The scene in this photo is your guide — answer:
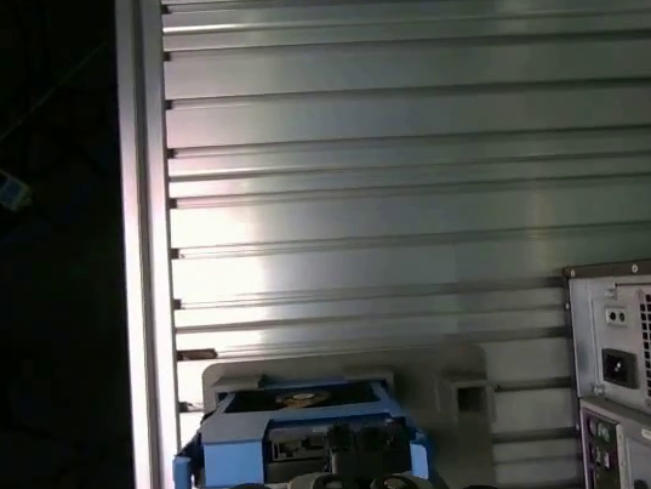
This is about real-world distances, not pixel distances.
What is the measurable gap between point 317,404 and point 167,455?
15.2 centimetres

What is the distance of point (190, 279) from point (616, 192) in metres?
0.35

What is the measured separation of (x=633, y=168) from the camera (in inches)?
15.42

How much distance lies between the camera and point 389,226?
1.252 ft

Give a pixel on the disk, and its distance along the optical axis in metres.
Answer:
(300, 421), 0.241 metres

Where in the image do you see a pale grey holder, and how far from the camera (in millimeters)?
(456, 377), 349 millimeters

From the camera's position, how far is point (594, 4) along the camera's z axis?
0.41 meters

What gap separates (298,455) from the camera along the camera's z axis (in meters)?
0.21

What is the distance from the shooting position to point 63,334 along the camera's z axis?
3.840ft

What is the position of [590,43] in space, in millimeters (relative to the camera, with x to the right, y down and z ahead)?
(219, -166, 401)

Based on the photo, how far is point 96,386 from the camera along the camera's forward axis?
1.16 m

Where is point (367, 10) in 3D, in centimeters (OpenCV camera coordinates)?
(3.5, -19.1, 39.9)

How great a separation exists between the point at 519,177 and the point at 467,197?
0.150ft

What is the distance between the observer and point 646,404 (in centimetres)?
30.6

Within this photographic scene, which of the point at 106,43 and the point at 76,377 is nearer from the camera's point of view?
the point at 76,377

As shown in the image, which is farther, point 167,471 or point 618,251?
point 618,251

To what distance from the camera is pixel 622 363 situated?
32.7 centimetres

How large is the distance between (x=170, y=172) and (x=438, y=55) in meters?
0.24

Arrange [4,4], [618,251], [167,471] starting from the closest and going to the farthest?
1. [167,471]
2. [618,251]
3. [4,4]
